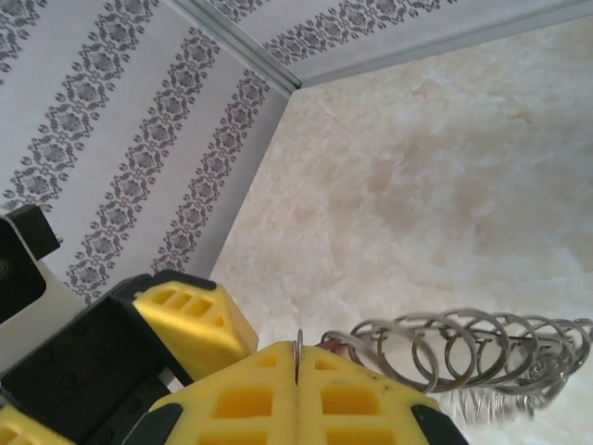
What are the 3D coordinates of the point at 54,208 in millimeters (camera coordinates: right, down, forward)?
(-421, -32, 626)

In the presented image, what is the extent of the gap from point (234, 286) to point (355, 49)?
1.558 feet

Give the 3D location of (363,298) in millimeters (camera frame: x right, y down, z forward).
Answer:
(80, 87, 438)

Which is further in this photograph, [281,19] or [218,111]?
[218,111]

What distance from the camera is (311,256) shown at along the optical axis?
539 mm

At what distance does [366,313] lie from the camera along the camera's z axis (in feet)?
1.40

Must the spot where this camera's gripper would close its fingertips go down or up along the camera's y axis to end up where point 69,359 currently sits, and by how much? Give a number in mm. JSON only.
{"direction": "down", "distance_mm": 23}

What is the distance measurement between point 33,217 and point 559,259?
366 millimetres

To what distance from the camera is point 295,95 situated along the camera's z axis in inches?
31.07

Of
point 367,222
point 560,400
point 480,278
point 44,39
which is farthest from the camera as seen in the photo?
point 44,39

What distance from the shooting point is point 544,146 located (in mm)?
348

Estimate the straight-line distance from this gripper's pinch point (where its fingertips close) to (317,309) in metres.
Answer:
0.40

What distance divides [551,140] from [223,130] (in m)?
0.60

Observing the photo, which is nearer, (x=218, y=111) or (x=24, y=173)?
(x=24, y=173)

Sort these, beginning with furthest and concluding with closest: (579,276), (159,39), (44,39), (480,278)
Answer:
(159,39)
(44,39)
(480,278)
(579,276)

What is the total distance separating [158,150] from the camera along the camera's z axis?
71.0 centimetres

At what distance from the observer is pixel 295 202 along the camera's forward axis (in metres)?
0.63

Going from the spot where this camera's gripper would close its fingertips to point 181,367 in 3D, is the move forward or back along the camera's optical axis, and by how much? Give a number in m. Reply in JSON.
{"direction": "forward", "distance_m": 0.083}

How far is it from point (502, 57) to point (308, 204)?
0.33m

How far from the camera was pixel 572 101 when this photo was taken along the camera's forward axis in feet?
1.13

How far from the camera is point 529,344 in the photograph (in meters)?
0.29

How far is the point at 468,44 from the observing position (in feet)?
1.57

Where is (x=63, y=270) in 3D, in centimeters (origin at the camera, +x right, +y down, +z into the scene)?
(-41.8, 7.9, 64.7)

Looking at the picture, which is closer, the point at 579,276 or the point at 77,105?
the point at 579,276

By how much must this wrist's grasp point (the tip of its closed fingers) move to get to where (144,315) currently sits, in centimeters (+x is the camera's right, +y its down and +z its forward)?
(-6.9, 0.5, 7.0)

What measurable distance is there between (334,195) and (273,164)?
0.734 feet

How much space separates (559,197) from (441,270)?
0.12 m
